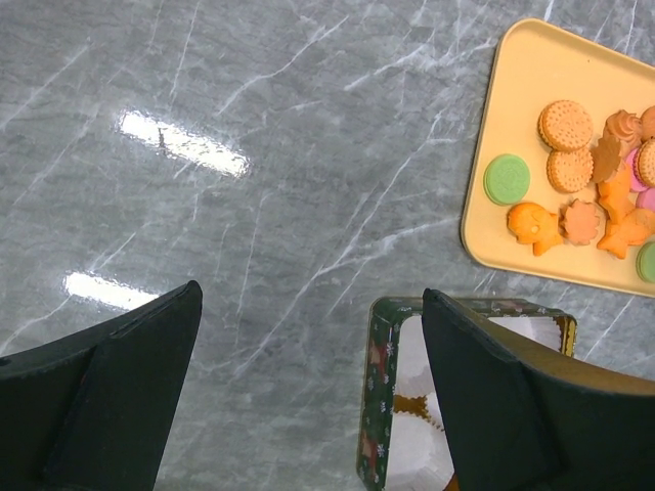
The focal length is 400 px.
The physical width of the orange cookie at column 565, row 122 comes out to 0.05 metres.
Measured from the camera, the orange cookie at column 565, row 122 is 0.36 metres away.
Looking through the camera, the yellow tray is about 0.37 metres away.
